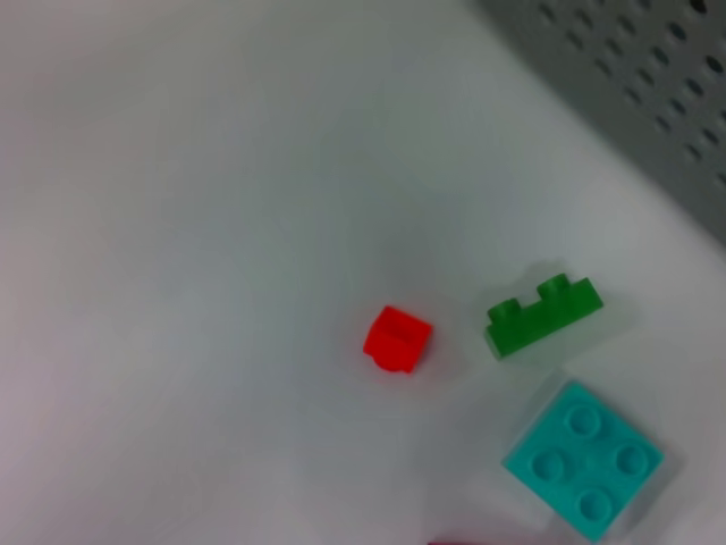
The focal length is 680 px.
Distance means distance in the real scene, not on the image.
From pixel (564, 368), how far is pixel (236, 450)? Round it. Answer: 10cm.
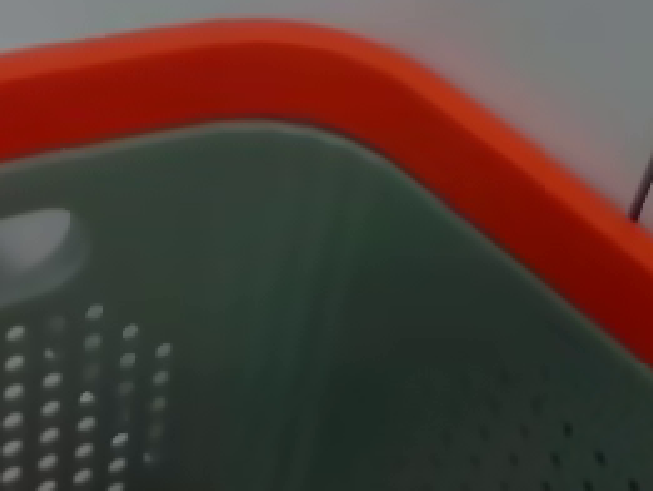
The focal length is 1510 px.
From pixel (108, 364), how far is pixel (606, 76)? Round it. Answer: 15cm.
